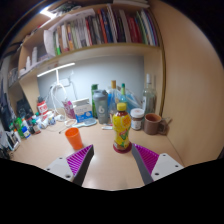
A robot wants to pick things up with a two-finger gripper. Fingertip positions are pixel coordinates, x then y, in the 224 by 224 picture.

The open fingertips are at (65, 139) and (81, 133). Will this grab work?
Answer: Yes

